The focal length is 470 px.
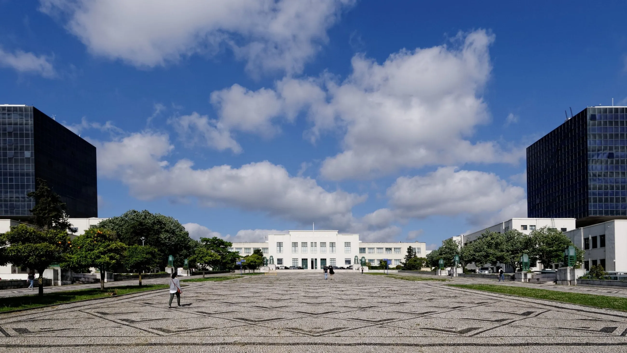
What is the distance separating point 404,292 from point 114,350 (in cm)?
2274

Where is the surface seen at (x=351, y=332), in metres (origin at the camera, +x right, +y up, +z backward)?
(1.14, -4.70, -14.31)

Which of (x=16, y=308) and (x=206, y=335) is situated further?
(x=16, y=308)

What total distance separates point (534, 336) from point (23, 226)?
77.2ft

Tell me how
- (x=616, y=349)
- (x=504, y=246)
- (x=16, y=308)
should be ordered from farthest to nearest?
(x=504, y=246) → (x=16, y=308) → (x=616, y=349)

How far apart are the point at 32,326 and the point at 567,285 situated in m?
37.8

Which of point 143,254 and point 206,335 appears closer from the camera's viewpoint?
point 206,335

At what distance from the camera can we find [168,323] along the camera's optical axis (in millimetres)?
16391

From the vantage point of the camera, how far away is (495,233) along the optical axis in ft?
253

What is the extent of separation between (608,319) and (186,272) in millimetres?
68002

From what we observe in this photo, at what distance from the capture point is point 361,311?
64.4 feet

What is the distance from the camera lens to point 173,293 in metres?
21.9

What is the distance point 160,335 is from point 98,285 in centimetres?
3382

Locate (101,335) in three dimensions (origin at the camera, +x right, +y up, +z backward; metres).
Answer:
(-6.31, -4.74, -14.11)

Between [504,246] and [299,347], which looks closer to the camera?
[299,347]

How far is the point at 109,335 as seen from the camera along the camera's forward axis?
46.0 feet

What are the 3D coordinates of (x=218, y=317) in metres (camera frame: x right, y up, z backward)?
(-3.60, -5.36, -18.02)

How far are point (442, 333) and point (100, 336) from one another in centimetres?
1011

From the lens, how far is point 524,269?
52.9 meters

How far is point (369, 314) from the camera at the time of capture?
740 inches

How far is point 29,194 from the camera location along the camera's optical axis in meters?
68.4

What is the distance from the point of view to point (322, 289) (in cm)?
3538

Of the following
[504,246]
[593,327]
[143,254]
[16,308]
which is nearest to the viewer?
[593,327]
